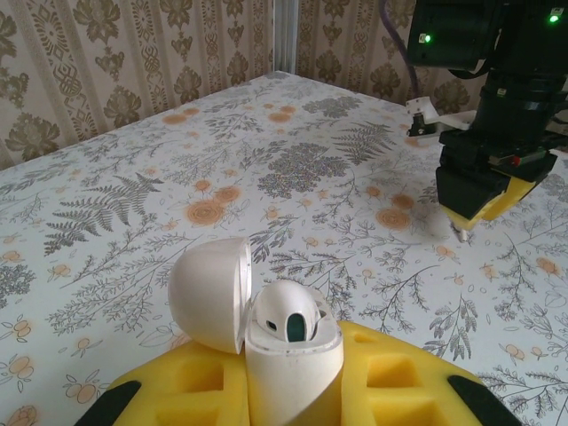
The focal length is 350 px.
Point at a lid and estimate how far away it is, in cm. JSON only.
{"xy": [209, 293], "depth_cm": 6.4}
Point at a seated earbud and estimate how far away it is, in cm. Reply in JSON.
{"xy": [288, 311], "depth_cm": 6.7}
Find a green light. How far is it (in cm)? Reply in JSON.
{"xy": [426, 38], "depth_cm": 28.6}
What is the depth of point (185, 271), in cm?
6.9
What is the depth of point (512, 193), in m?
0.341
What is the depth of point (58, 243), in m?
0.355
